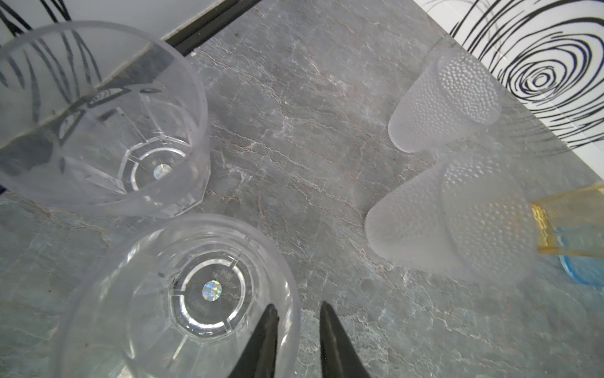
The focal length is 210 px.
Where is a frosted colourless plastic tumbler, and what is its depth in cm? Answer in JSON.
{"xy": [450, 105], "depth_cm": 18.2}
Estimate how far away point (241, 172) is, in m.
0.193
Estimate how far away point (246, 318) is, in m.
0.168
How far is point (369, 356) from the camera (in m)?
0.184
